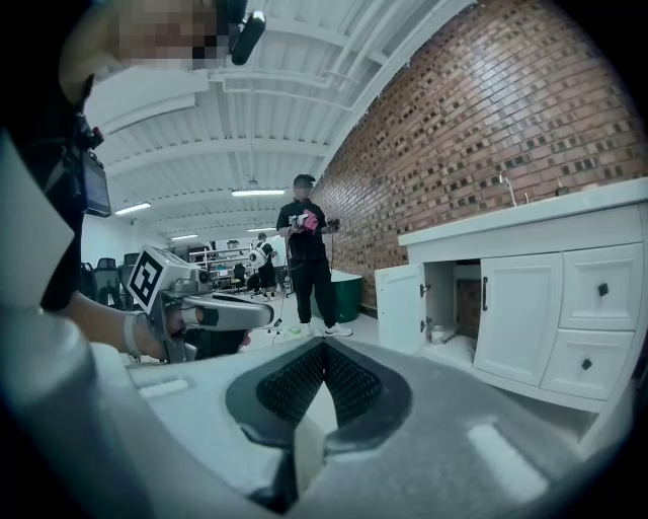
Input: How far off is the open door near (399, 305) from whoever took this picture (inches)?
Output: 24 in
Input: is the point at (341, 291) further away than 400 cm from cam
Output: no
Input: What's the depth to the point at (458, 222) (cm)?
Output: 45 cm
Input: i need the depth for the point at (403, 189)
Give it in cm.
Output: 120 cm
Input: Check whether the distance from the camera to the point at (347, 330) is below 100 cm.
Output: no
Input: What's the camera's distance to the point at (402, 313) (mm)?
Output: 614 mm
